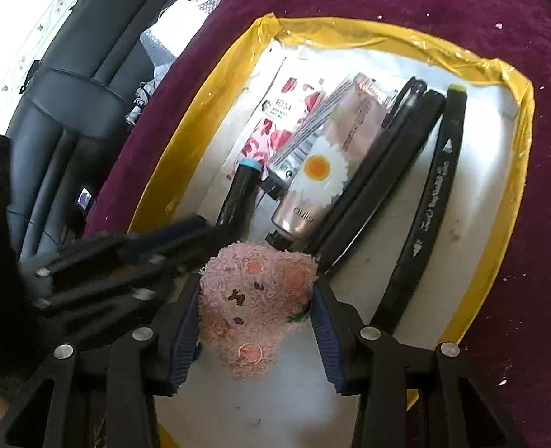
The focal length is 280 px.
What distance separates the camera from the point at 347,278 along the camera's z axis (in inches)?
5.69

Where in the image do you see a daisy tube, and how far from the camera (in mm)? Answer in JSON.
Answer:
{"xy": [318, 178], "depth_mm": 143}

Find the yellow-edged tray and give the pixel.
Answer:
(524, 123)

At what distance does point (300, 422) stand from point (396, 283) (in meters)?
0.099

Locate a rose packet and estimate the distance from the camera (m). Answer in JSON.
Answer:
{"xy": [283, 116], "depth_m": 0.168}

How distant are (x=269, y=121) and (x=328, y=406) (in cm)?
17.8

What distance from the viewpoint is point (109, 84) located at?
77.4 centimetres

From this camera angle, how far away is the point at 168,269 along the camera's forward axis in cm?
12.3

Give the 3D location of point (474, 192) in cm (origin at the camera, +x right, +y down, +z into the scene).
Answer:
(10.5, -1.5, 11.9)

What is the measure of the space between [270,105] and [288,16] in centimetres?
12.1

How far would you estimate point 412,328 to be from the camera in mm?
121

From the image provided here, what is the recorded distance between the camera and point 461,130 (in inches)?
4.62

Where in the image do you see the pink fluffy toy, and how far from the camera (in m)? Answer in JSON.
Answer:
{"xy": [257, 301], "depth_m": 0.104}

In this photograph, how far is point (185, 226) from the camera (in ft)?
0.544

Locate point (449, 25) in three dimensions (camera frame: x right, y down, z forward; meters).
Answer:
(0.138, -0.147, 0.141)

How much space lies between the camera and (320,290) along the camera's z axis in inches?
4.06

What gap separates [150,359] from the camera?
0.067 metres

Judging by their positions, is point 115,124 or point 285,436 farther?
point 115,124

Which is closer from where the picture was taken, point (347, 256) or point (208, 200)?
point (347, 256)

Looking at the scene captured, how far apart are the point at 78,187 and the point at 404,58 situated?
1.054 meters

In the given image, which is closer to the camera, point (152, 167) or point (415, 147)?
point (415, 147)
